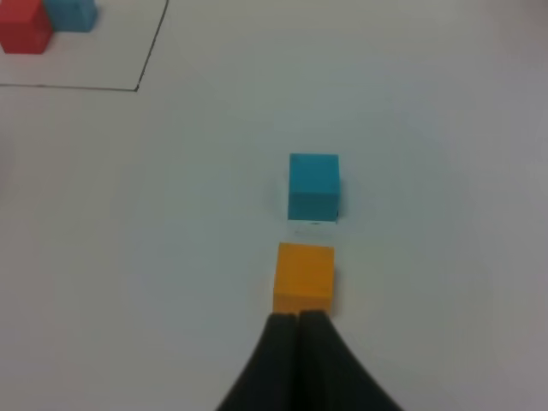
A vertical partition drawn in the image halfway between the red block at pixel 26,26 and the blue cube at pixel 314,180 splits the picture in two. Which part holds the red block at pixel 26,26: left or right?
=> left
To hide the red block at pixel 26,26, which half of the photo should you cover, the right or left?
=> left
